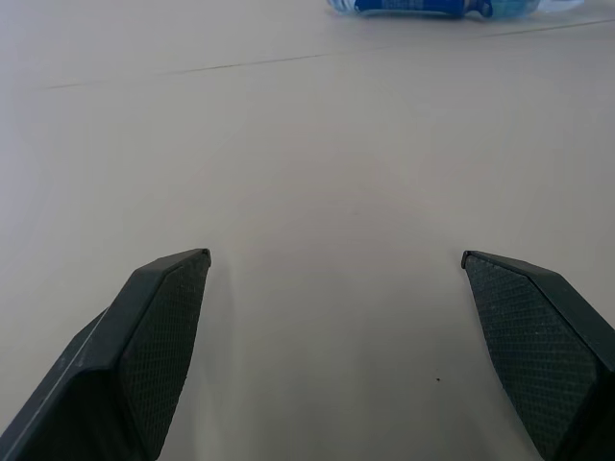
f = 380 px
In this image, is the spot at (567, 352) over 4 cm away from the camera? Yes.
